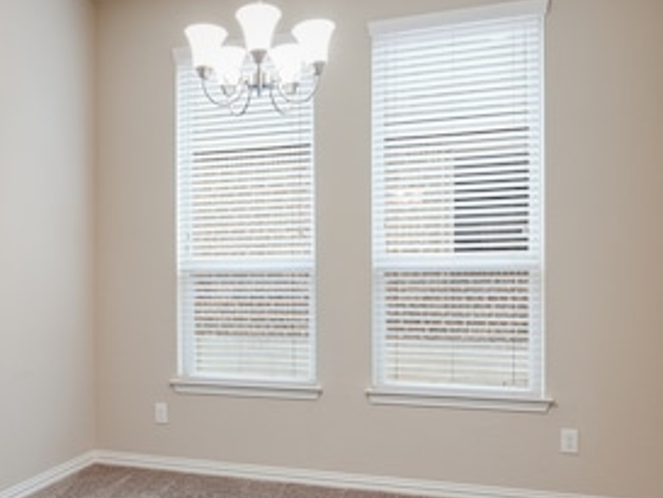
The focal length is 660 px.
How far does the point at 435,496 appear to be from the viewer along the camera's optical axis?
3.53 meters

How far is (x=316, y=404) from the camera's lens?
12.2 feet

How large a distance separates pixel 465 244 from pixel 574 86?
92 cm

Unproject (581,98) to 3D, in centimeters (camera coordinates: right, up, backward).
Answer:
(119, 72, -354)

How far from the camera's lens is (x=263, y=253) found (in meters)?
3.84

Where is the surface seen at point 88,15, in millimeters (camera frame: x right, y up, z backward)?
(-1541, 1455, -4036)

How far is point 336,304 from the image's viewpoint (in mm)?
3716

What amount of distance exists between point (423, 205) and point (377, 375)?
0.96 m

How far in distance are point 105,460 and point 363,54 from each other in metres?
2.86

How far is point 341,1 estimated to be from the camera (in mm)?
3791

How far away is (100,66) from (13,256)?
1450 millimetres

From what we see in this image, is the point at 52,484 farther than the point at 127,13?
No

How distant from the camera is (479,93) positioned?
3.65m

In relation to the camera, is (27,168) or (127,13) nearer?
(27,168)

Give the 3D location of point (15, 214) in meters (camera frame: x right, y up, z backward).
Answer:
(-1.68, 0.18, -3.28)

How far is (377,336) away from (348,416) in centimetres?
48

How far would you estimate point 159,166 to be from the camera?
3.94 m

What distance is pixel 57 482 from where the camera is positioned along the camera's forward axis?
3.46 meters

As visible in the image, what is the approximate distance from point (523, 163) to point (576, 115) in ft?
1.07

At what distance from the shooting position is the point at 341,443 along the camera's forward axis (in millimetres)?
3670
